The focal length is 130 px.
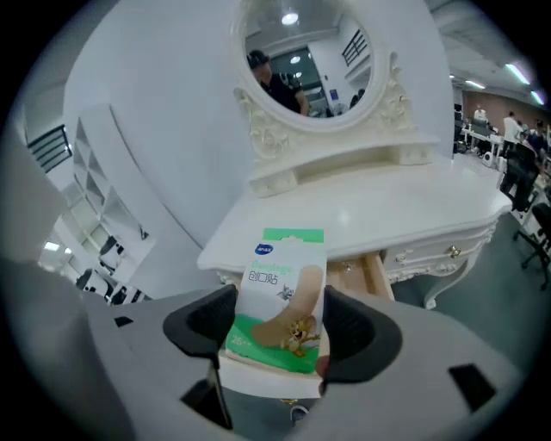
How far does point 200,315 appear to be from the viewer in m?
0.061
